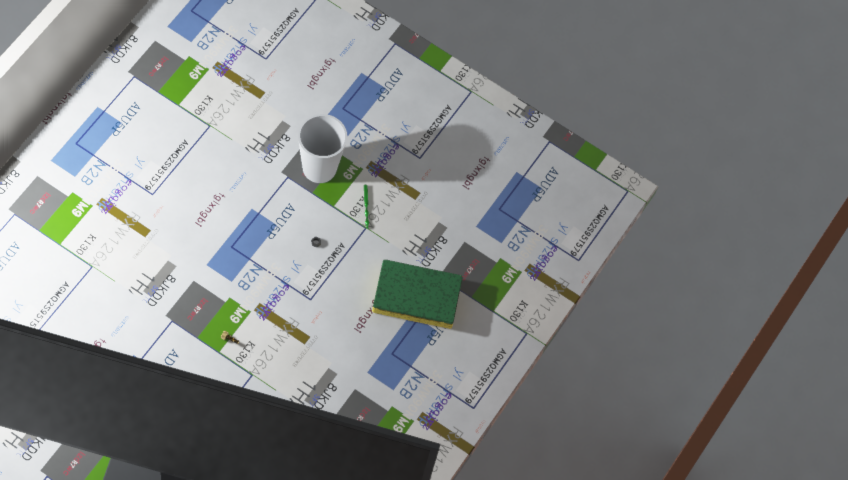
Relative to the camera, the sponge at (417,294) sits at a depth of 2.73 m.
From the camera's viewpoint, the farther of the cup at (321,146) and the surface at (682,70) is the surface at (682,70).
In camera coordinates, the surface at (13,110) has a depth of 2.76 m.
